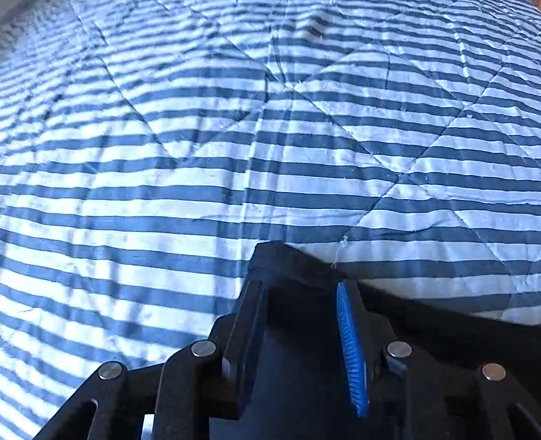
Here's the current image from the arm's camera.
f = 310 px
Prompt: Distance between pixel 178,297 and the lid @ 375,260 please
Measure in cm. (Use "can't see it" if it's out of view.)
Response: can't see it

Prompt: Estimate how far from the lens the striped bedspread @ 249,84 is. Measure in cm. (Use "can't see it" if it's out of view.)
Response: Roughly 22.5 cm from the viewpoint.

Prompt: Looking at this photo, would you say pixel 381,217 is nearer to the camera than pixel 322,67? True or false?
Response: true

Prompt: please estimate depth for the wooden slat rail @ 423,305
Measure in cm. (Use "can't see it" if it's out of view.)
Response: can't see it

